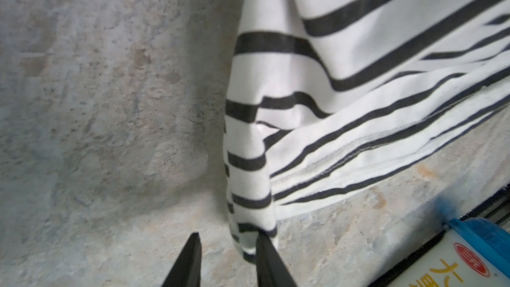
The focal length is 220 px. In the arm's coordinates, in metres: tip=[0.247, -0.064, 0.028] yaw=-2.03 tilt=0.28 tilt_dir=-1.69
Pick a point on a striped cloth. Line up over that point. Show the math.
Striped cloth: at (389, 44)
Spot straight below the gripper: (214, 198)
Gap right in the image ~ 0.044 m
Gap up in the image ~ 0.078 m
Image right, in the arm's axes = (cos(yaw), sin(yaw)) = (cos(-2.03), sin(-2.03)) = (-0.443, -0.896)
Image up, in the arm's axes = (-sin(yaw), cos(yaw)) = (0.896, -0.443)
Move = gap right * image right + gap up * image up = 0.044 * (-0.443, -0.896) + 0.078 * (0.896, -0.443) = (0.050, -0.074) m
New position = tip + move = (0.247, -0.064) + (0.050, -0.074) = (0.297, -0.138) m
Length of the move = sqrt(0.050**2 + (-0.074)**2) = 0.089 m
Already lined up (within 0.02 m)? 0.089 >= 0.02, so no
